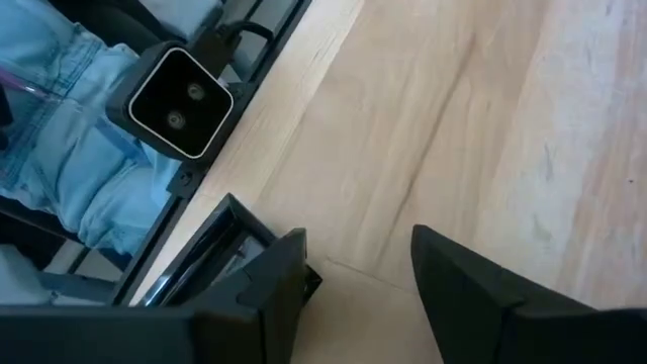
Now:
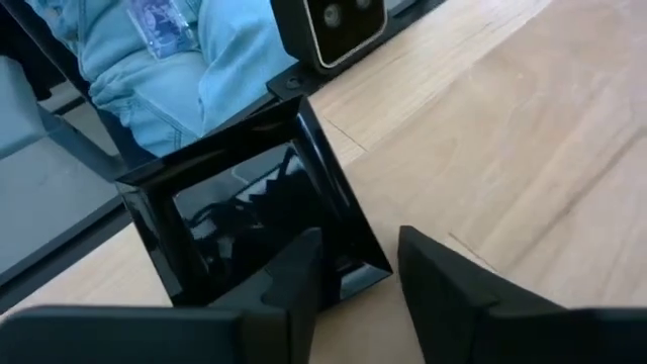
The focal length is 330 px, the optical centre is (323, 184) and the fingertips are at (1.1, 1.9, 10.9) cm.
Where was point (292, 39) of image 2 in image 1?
[161, 149]
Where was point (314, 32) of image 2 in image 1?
[167, 140]
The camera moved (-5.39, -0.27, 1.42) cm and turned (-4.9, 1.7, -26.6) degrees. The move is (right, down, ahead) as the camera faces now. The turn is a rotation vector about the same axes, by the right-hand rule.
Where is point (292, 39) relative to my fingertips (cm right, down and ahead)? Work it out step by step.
Same point in image 1: (161, 149)
Lens distortion: small
With the camera's turn undone = (161, 149) rotated by (4.9, -1.7, 26.6) degrees = (186, 46)
Parallax in x = 186 − 292 = -106 px
Pixels from centre = 186 − 323 = -137 px
Depth = (focal length × move right − pixels from centre × move ahead) / parallax = (330 × (-5.39) − (-137) × 1.42) / (-106) = (-1778.7 − (-194.54)) / (-106) = -1584.16 / (-106) = 14.9 cm
Right of the camera = (x − centre x) × depth / focal length = (292 − 323) × 14.9 / 330 = -1.4 cm
Down from the camera = (y − centre y) × depth / focal length = (39 − 184) × 14.9 / 330 = -6.5 cm
Offset = (right, down, depth) − fingertips = (-1.4, -6.5, 14.9) − (1.1, 1.9, 10.9) = (-2.5, -8.4, 4.0) cm
Is that point where the fingertips would close? no
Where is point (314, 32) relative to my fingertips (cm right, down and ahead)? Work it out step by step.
Same point in image 1: (167, 140)
Lens distortion: small
With the camera's turn undone = (167, 140) rotated by (4.9, -1.7, 26.6) degrees = (196, 41)
Parallax in x = 196 − 314 = -118 px
Pixels from centre = 196 − 323 = -127 px
Depth = (focal length × move right − pixels from centre × move ahead) / parallax = (330 × (-5.39) − (-127) × 1.42) / (-118) = (-1778.7 − (-180.34)) / (-118) = -1598.36 / (-118) = 13.5 cm
Right of the camera = (x − centre x) × depth / focal length = (314 − 323) × 13.5 / 330 = -0.4 cm
Down from the camera = (y − centre y) × depth / focal length = (32 − 184) × 13.5 / 330 = -6.2 cm
Offset = (right, down, depth) − fingertips = (-0.4, -6.2, 13.5) − (1.1, 1.9, 10.9) = (-1.5, -8.1, 2.6) cm
Is that point where the fingertips would close? no
